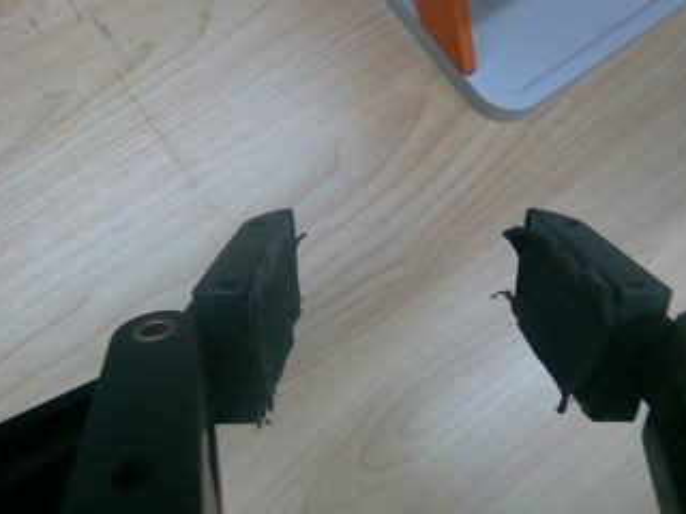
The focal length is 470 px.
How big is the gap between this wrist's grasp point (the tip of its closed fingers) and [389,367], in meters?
0.114

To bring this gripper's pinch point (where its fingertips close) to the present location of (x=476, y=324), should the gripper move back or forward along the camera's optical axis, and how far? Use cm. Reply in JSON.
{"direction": "forward", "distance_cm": 10.3}

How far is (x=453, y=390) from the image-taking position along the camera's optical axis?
20.5 cm

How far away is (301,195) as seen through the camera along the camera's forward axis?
0.223 meters

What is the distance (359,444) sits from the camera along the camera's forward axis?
0.200 metres

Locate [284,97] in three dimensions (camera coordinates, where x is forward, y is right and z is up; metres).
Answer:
(0.234, -0.029, 0.080)

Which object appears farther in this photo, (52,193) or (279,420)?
(52,193)

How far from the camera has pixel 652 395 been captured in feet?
0.239

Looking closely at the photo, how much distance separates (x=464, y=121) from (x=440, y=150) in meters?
0.021

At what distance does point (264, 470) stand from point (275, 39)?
0.676ft

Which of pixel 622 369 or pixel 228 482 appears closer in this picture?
pixel 622 369

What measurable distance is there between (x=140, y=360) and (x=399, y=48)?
21.9 centimetres

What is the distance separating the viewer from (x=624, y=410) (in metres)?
0.080

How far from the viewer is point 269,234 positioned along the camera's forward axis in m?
0.100

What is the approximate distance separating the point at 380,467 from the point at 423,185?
0.130 m

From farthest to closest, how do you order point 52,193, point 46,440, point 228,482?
point 52,193, point 228,482, point 46,440

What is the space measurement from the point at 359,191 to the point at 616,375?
0.526ft

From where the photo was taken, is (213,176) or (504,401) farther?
(213,176)

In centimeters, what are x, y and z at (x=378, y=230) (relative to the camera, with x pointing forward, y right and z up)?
(22.0, 1.7, 1.3)

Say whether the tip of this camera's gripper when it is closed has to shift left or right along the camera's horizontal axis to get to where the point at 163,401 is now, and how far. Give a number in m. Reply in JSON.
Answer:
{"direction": "left", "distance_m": 0.036}

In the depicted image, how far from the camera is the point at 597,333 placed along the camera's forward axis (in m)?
0.077

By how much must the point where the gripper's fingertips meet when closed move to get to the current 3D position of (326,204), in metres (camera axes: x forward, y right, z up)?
(0.115, -0.020, 0.020)

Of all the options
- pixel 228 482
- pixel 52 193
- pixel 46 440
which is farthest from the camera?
pixel 52 193

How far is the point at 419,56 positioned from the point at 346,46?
38 millimetres

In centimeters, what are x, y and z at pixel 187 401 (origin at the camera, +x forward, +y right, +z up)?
(6.2, -2.0, -1.9)

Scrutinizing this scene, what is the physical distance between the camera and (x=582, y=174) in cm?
22.6

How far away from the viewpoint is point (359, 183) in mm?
225
